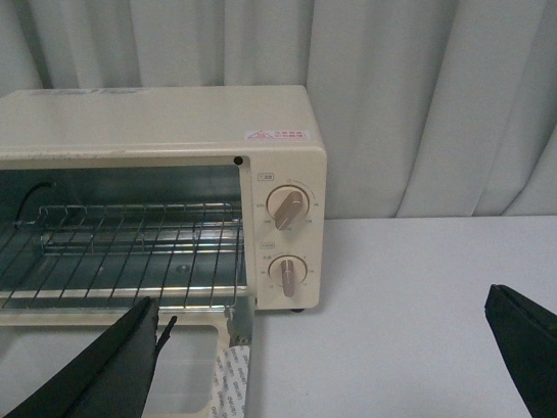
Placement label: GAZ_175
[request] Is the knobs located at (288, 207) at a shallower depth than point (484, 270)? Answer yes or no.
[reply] Yes
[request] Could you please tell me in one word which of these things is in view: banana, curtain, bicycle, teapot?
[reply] Curtain
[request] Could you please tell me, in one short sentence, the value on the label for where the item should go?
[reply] The label's value is GAZ_175.
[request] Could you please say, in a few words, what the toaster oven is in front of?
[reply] A pale curtain
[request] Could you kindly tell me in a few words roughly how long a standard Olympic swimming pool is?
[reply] About 50 metres
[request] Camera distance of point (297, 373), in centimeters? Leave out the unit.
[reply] 38.7
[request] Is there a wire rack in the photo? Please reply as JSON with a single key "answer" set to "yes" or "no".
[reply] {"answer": "yes"}
